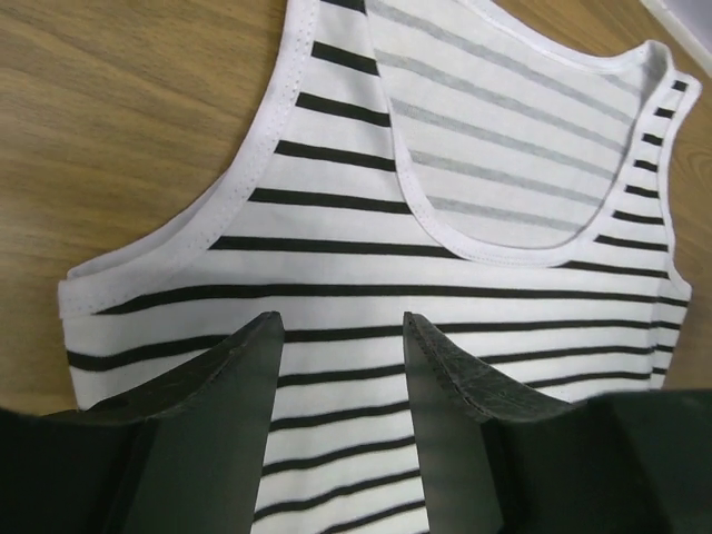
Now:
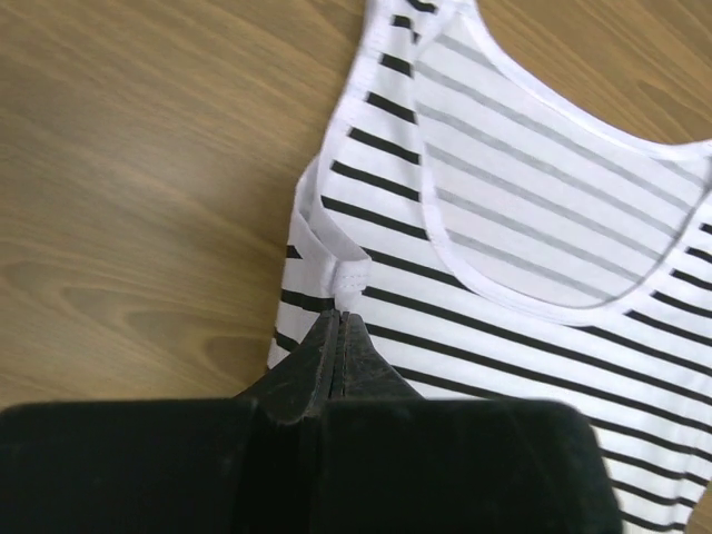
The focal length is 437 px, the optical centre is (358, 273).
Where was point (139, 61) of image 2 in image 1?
out of view
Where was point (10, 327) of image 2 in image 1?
out of view
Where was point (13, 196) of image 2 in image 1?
out of view
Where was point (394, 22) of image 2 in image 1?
out of view
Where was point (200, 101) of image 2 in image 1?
out of view
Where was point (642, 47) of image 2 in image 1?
out of view
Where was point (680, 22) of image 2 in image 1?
out of view
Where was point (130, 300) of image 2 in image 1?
out of view
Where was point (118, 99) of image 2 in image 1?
out of view
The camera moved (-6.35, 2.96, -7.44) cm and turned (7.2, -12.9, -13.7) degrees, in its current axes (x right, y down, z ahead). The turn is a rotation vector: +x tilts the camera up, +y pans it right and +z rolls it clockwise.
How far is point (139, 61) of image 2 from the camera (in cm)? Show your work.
Same point in image 1: out of view, so can't triangulate
Depth ≈ 18.6 cm
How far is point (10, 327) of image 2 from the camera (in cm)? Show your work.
Same point in image 1: out of view, so can't triangulate
Depth ≈ 18.4 cm
